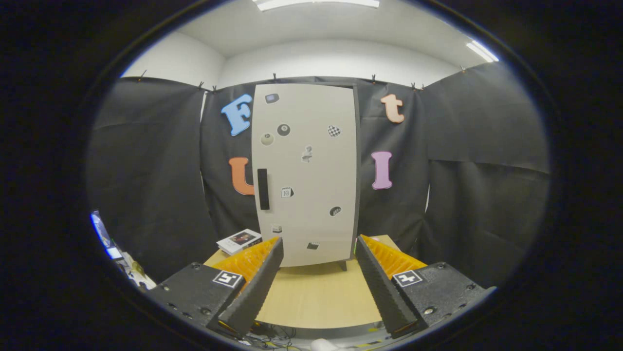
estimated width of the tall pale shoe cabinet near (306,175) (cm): 36.1
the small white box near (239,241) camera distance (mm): 743
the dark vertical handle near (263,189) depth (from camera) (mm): 507
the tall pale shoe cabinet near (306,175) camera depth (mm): 529
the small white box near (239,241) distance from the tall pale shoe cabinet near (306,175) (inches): 24.3
